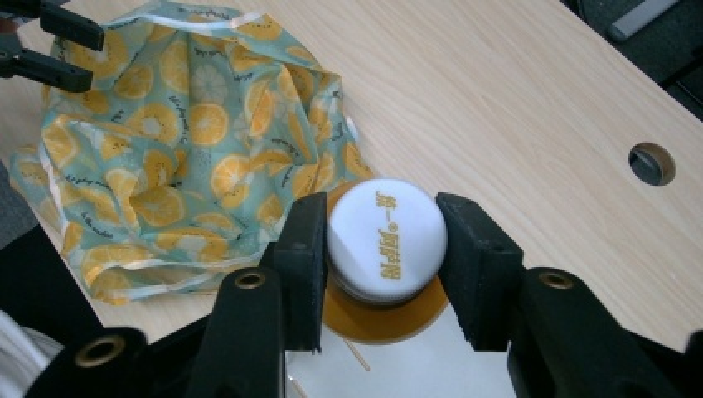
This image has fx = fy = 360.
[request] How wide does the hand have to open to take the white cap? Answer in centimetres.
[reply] 3.0 cm
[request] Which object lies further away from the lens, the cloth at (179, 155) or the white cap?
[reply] The cloth
